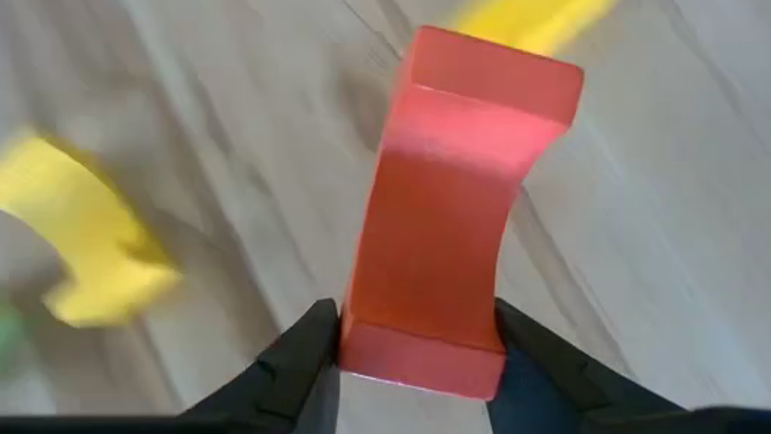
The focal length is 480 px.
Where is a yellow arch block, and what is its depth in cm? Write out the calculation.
Location: (43, 183)
Endpoints: (8, 148), (132, 314)
Size in the image = sqrt((132 - 8)^2 + (314 - 148)^2) = 207 px
Real size: about 6.9 cm
Distance from the camera = focal length * real size / size in the image = 480 * 6.9 / 207 = 16.0 cm
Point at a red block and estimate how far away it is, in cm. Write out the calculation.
Location: (486, 98)
Endpoints: (405, 384), (500, 46)
Size in the image = sqrt((500 - 405)^2 + (384 - 46)^2) = 351 px
Real size: about 6.2 cm
Distance from the camera = focal length * real size / size in the image = 480 * 6.2 / 351 = 8.5 cm
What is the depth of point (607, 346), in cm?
16.0
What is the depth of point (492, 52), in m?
0.082
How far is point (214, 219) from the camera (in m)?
0.180
